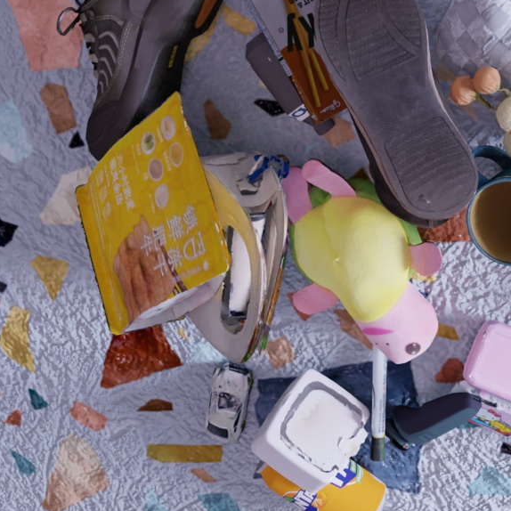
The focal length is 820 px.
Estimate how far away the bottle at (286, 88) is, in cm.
78.7
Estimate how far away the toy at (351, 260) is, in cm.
82.4
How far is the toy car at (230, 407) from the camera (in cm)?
96.7
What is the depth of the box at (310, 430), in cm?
89.5
